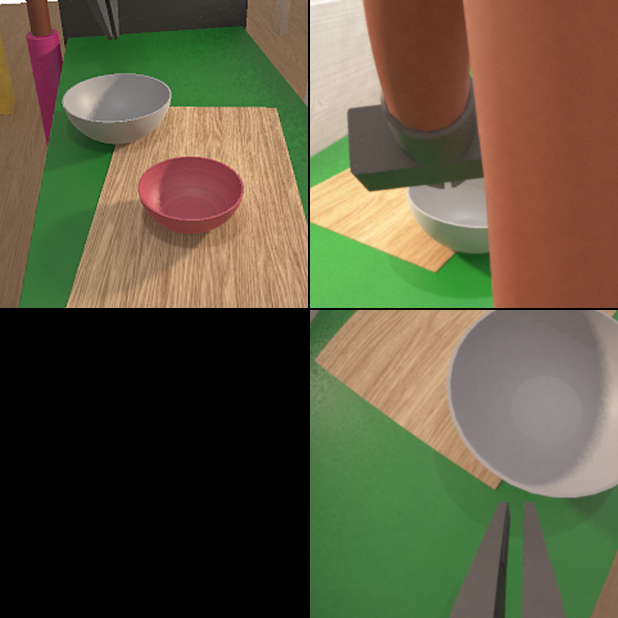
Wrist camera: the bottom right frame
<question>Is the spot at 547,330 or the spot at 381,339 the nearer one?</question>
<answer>spot at 547,330</answer>
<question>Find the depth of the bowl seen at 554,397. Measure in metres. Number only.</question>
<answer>0.275</answer>
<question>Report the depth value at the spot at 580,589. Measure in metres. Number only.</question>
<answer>0.248</answer>
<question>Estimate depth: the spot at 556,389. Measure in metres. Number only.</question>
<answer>0.276</answer>
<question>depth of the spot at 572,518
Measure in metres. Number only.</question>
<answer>0.260</answer>
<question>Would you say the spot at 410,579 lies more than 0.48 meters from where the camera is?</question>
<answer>No.</answer>
